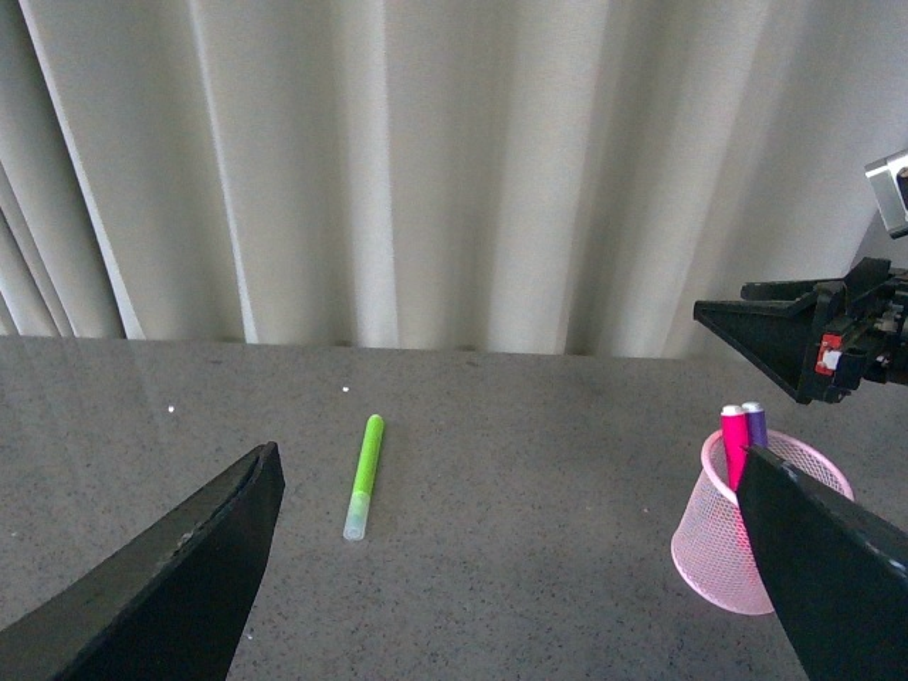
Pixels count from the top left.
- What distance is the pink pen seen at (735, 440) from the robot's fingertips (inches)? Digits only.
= 12.3
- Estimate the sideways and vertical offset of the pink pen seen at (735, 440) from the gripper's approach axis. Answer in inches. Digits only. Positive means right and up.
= 6.8, -6.4
